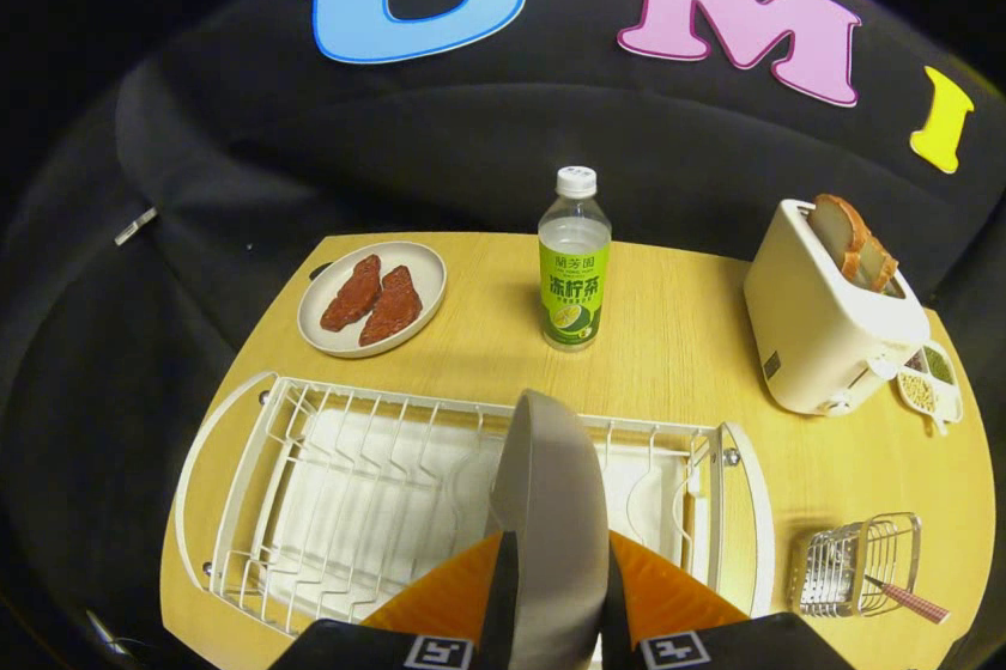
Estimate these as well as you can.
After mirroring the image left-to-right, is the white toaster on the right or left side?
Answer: left
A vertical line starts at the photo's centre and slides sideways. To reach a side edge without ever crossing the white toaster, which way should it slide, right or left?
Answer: left
